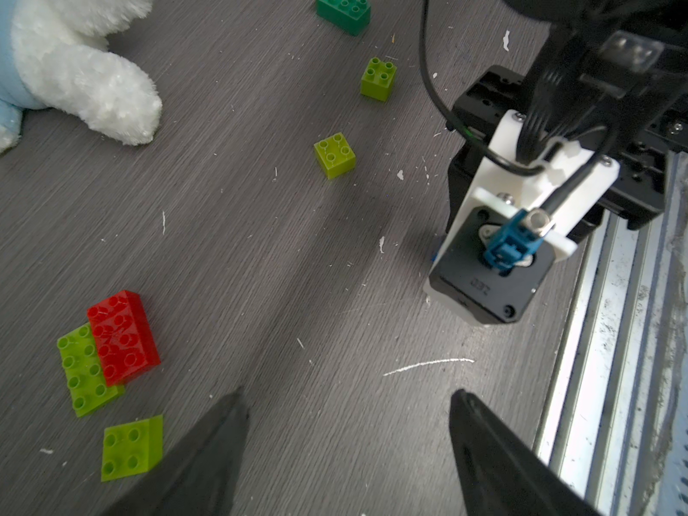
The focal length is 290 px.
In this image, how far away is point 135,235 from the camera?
0.903ft

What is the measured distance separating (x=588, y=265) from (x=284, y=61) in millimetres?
387

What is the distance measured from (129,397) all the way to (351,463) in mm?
185

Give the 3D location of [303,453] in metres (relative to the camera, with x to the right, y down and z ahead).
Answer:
(-0.031, 0.141, 0.228)

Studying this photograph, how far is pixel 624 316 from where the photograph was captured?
26.2 centimetres

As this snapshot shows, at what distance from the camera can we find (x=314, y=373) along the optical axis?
244mm

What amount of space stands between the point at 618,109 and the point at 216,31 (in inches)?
16.45

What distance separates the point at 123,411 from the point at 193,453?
22.3 cm

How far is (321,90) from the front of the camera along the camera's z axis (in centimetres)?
32.7

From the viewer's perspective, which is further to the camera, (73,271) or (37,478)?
(73,271)

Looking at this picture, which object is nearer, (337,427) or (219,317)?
(337,427)

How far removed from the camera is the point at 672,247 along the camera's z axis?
0.279 meters

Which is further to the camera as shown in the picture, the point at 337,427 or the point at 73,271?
the point at 73,271

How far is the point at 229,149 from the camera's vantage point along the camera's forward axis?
0.303 meters

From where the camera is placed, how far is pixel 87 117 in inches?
9.79

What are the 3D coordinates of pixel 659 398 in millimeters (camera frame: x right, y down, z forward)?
(262, 109, 242)

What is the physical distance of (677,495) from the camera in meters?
0.224
